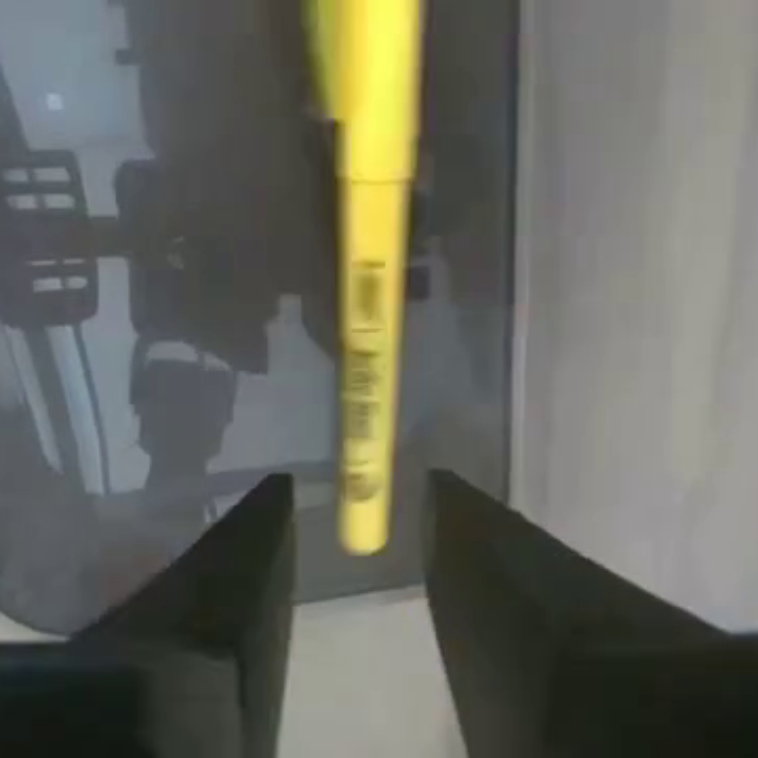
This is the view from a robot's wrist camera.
Distance from the claw tips to the yellow marker at pixel [363, 316] is estimated at 29 millimeters.
